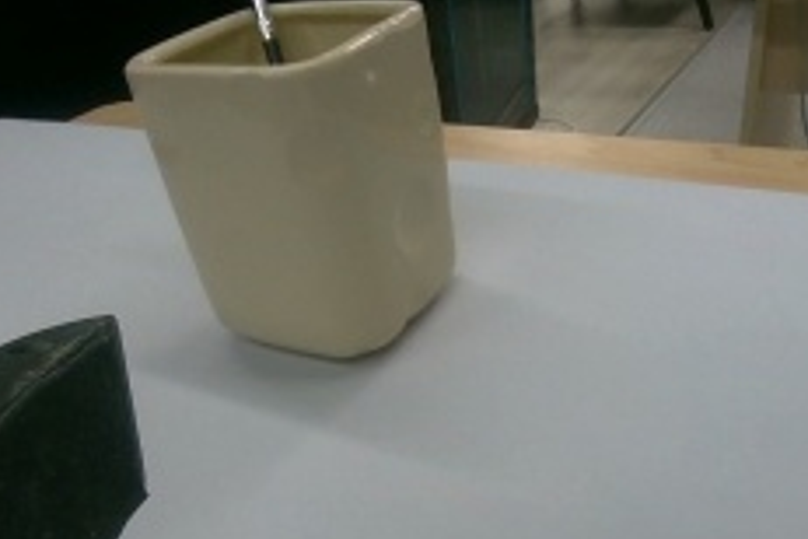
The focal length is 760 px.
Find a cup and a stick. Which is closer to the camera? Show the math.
Cup: at (302, 169), depth ≈ 22.9 cm
Stick: at (264, 22), depth ≈ 27.9 cm
Depths: 22.9 < 27.9
Closer: cup
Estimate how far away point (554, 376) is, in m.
0.261
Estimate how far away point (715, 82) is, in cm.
249.3
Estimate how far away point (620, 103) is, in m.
2.441
